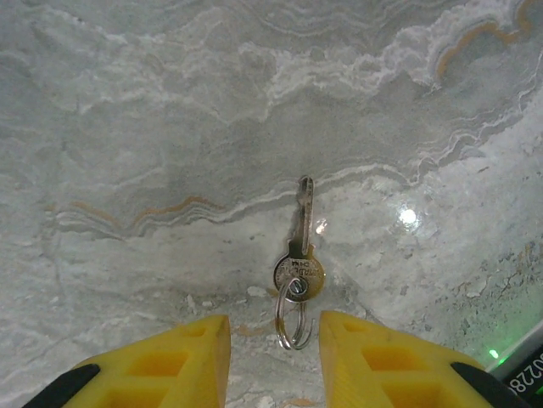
Next: pixel 502,366 or pixel 473,24, which is closer to the camera?
(A) pixel 473,24
(B) pixel 502,366
A
Does pixel 88,246 lie beyond 1.7 inches of the camera?
(A) No
(B) Yes
B
Pixel 158,106: less than 7.8 inches from camera?
(A) No
(B) Yes
B
